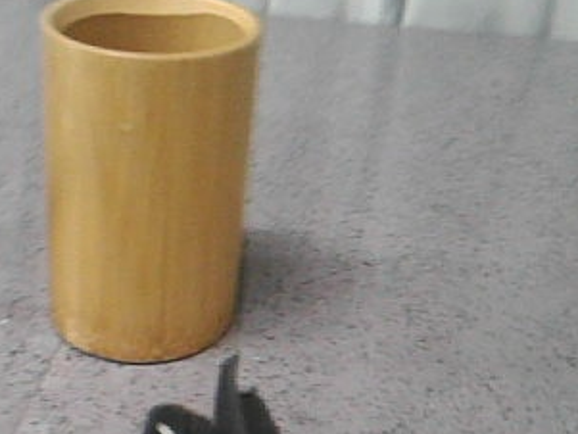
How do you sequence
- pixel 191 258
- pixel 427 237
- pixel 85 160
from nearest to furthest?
pixel 85 160, pixel 191 258, pixel 427 237

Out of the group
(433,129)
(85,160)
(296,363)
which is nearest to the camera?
(85,160)

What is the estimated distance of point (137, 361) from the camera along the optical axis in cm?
37.3

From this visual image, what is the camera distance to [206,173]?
342 millimetres

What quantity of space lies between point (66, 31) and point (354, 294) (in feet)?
0.568

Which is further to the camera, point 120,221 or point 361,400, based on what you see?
point 361,400

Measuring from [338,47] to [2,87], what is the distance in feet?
0.836

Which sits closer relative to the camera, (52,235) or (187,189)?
(187,189)

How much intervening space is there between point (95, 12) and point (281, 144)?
8.22 inches

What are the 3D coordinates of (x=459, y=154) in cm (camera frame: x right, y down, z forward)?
(10.0, -3.7, 57.1)

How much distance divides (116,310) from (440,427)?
0.129 meters

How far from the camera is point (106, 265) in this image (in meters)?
0.352

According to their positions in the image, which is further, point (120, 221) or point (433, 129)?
point (433, 129)

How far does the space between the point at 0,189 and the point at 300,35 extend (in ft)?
1.047

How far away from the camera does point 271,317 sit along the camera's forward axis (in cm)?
41.0

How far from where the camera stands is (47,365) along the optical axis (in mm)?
368

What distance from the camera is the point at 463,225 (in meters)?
0.495

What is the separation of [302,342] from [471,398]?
70mm

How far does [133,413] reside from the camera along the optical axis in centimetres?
34.8

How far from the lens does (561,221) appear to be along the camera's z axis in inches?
19.96

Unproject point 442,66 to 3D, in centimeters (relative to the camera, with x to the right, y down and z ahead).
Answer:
(10.9, -10.8, 69.7)

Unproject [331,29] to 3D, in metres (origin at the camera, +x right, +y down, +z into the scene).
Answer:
(0.033, -0.147, 0.749)

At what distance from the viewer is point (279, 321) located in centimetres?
40.7
